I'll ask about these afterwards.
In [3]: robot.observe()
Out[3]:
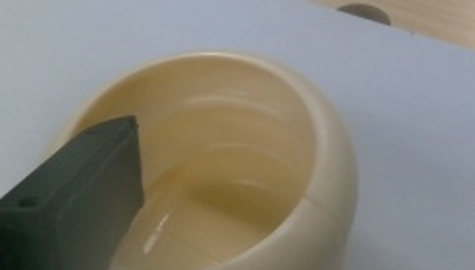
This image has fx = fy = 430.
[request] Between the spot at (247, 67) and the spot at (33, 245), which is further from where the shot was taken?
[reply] The spot at (247, 67)
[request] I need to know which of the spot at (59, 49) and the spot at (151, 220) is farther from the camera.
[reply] The spot at (59, 49)
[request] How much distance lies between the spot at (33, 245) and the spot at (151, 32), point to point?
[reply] 0.272 metres
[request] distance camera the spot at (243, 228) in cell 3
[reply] 0.217 metres
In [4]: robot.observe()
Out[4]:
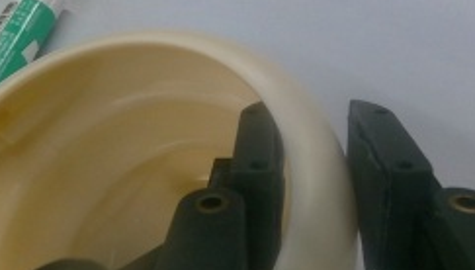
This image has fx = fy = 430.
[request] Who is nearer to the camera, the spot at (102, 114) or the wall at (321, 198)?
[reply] The wall at (321, 198)
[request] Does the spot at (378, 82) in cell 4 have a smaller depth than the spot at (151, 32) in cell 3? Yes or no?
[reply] Yes
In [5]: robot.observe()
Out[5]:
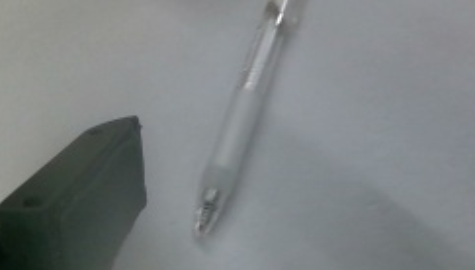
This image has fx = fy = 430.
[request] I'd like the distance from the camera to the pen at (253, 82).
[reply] 0.168 metres
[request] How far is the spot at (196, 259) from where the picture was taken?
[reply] 0.143 metres
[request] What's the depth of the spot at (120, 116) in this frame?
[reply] 0.174 metres
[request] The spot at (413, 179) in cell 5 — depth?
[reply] 0.139 metres
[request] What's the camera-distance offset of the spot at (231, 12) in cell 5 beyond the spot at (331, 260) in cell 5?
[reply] 0.052 metres
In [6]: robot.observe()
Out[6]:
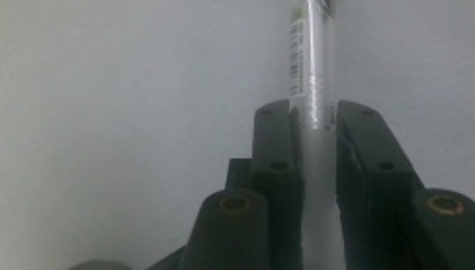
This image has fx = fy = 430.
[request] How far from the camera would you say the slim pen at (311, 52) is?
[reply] 0.087 metres
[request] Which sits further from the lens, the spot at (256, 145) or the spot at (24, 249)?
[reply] The spot at (24, 249)
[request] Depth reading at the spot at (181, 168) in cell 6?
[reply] 0.140 metres
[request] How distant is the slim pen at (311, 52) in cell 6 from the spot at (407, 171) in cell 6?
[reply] 0.031 metres
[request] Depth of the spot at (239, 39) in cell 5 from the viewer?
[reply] 0.179 metres
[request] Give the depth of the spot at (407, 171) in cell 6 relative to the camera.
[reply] 0.073 metres
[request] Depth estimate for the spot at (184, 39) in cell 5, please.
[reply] 0.184 metres
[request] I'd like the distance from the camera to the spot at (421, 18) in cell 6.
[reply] 0.133 metres
